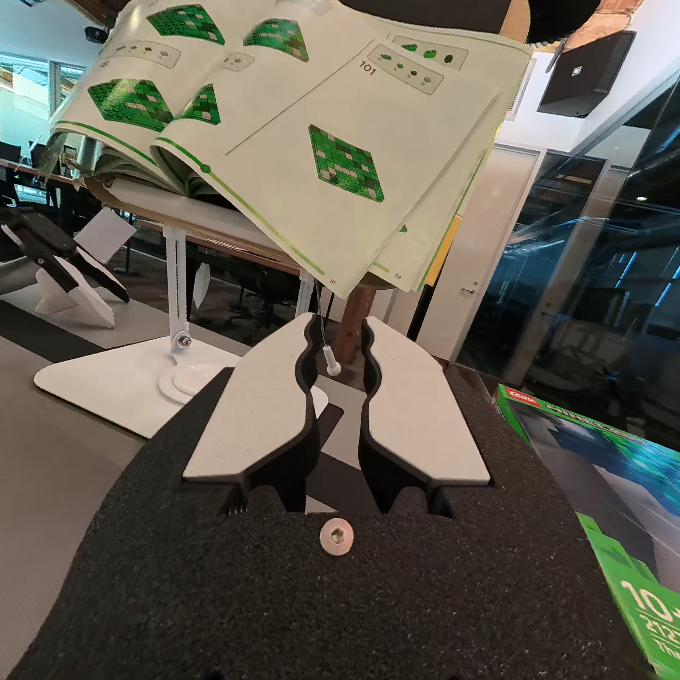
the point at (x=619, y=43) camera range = 7 feet.
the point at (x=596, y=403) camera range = 9 feet.
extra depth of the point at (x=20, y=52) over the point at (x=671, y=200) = 4 feet.
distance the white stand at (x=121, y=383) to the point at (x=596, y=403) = 12 feet.
